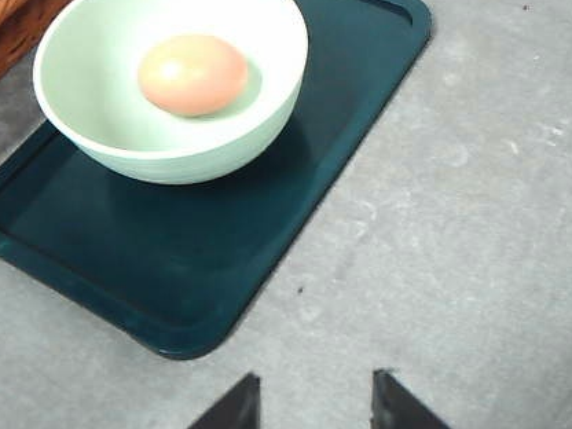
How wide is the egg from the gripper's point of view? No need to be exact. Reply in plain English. The real-world width of the egg is close to 0.06m.
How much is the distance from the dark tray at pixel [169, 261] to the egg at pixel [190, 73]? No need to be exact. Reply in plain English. A string stretched from the dark tray at pixel [169, 261] to the egg at pixel [190, 73] would measure 0.10m.
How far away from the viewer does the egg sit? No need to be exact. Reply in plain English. From the lens, the egg is about 0.33m away.
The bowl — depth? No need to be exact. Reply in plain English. The distance between the camera and the bowl comes out to 0.34m.
